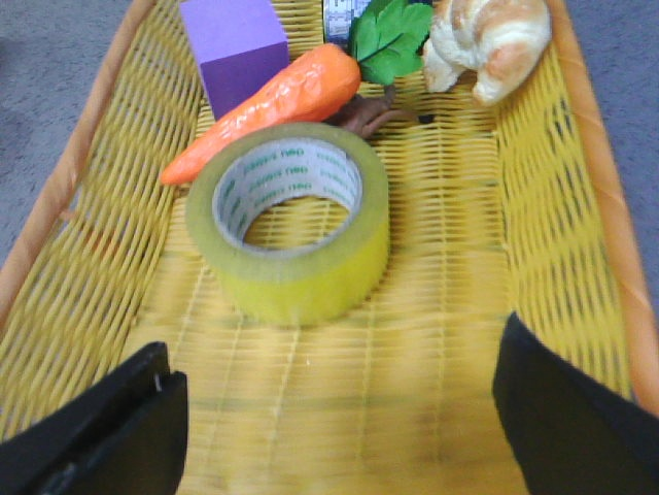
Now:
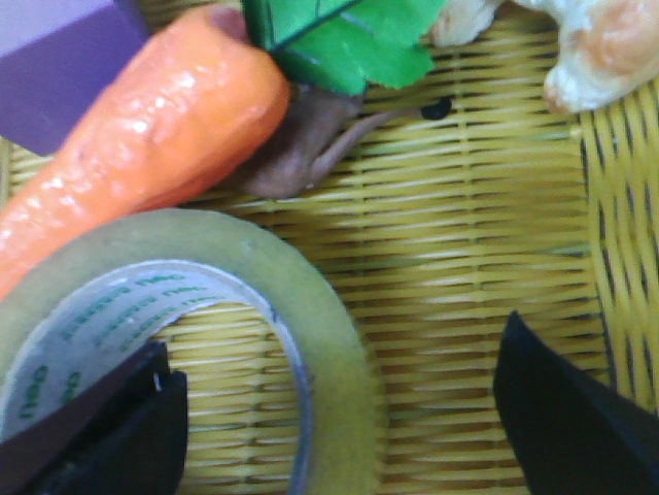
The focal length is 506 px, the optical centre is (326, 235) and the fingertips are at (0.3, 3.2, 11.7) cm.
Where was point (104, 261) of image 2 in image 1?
[270, 138]
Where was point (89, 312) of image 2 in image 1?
[256, 163]
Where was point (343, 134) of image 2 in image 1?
[379, 116]
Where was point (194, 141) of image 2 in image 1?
[321, 89]
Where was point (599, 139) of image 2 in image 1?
[504, 133]
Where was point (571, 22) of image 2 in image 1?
[480, 60]
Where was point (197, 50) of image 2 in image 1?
[328, 53]
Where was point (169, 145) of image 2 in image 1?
[310, 89]
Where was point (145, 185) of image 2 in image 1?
[295, 107]
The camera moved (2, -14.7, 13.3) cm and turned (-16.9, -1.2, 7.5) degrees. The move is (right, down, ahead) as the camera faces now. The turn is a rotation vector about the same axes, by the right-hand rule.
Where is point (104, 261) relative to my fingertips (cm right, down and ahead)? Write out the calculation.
In image 1: (270, 138)
Lens distortion: small
Corrected for the turn = (270, 138) rotated by (16.9, 1.2, -7.5) degrees = (251, -21)
Shift in y = -21 − 261 = -282 px
Pixels from centre = -21 − 235 = -256 px
Depth = (focal length × move down − pixels from centre × move ahead) ÷ shift = (506 × (-14.7) − (-256) × 13.3) ÷ (-282) = (-7438.2 − (-3404.8)) ÷ (-282) = -4033.4 ÷ (-282) = 14.3 cm
Right of the camera = (x − centre x) × depth ÷ focal length = (104 − 326) × 14.3 ÷ 506 = -6.3 cm
Down from the camera = (y − centre y) × depth ÷ focal length = (261 − 235) × 14.3 ÷ 506 = 0.7 cm
Offset = (right, down, depth) − fingertips = (-6.3, 0.7, 14.3) − (0.3, 3.2, 11.7) = (-6.6, -2.5, 2.6) cm
Between the fingers? no
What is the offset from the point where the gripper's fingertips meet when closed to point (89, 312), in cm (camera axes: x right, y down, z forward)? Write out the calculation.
In image 1: (256, 163)
Lens distortion: small
Corrected for the turn = (256, 163) rotated by (16.9, 1.2, -7.5) degrees = (241, 10)
Shift in y = 10 − 312 = -302 px
Pixels from centre = 10 − 235 = -225 px
Depth = (focal length × move down − pixels from centre × move ahead) ÷ shift = (506 × (-14.7) − (-225) × 13.3) ÷ (-302) = (-7438.2 − (-2992.5)) ÷ (-302) = -4445.7 ÷ (-302) = 14.7 cm
Right of the camera = (x − centre x) × depth ÷ focal length = (89 − 326) × 14.7 ÷ 506 = -6.9 cm
Down from the camera = (y − centre y) × depth ÷ focal length = (312 − 235) × 14.7 ÷ 506 = 2.2 cm
Offset = (right, down, depth) − fingertips = (-6.9, 2.2, 14.7) − (0.3, 3.2, 11.7) = (-7.2, -1.0, 3.0) cm
Between the fingers? no
